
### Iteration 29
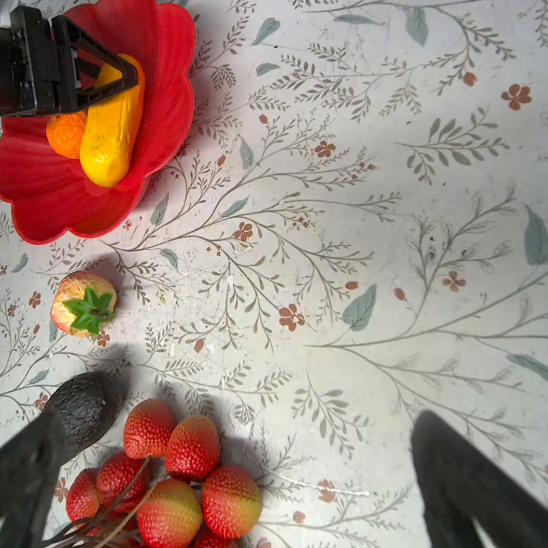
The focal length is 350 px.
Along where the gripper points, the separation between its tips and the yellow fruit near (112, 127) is 0.275 m.
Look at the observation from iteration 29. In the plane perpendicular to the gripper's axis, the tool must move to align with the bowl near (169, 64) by 0.077 m left and 0.075 m up.
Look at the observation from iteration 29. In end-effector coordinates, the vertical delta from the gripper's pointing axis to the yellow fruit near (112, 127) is 0.025 m up.

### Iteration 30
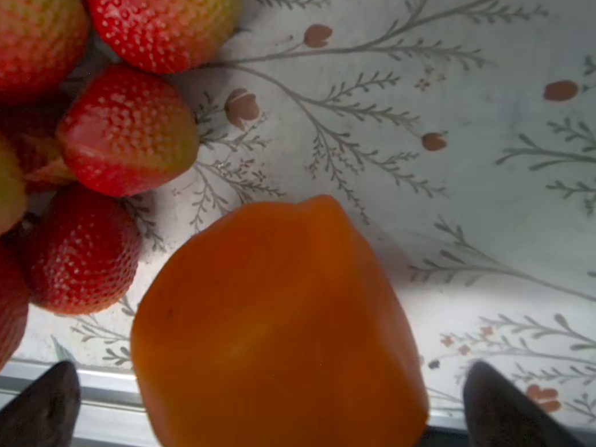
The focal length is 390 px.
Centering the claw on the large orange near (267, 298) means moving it 0.003 m left and 0.027 m up.
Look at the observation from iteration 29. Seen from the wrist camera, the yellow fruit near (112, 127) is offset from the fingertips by 0.127 m left.
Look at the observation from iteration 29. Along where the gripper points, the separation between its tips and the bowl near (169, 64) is 0.319 m.
